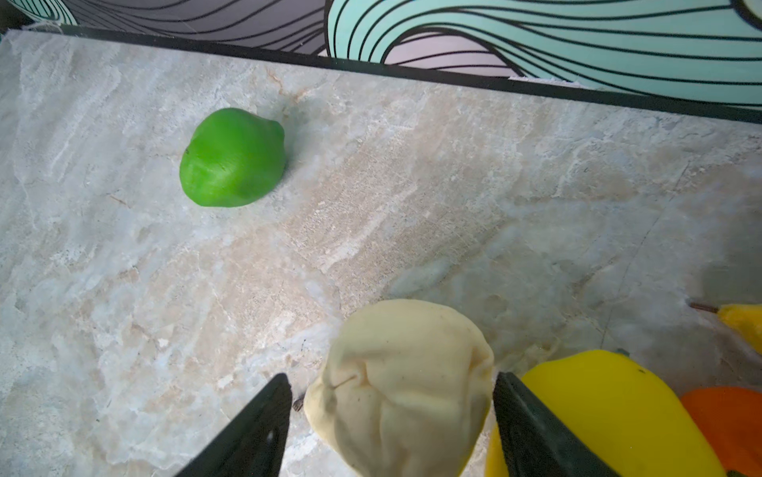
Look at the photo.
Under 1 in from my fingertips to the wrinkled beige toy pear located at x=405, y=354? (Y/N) Y
